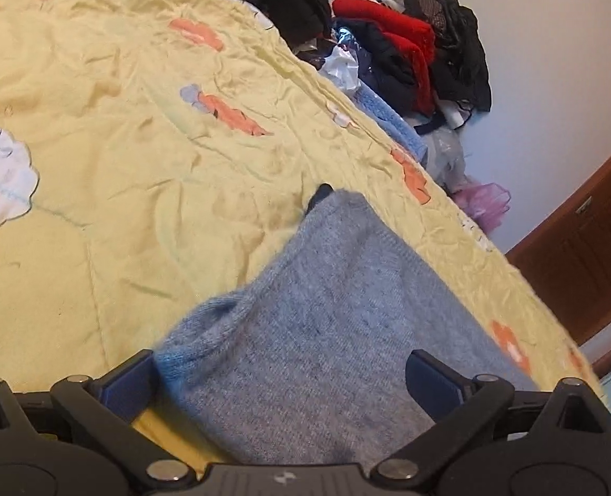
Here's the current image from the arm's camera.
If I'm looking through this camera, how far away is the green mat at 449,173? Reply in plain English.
I can't tell, because I don't see any green mat.
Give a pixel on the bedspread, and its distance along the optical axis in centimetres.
25,226, 13.6 cm
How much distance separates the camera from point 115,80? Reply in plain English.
Point 115,80 is at a depth of 24.8 cm.
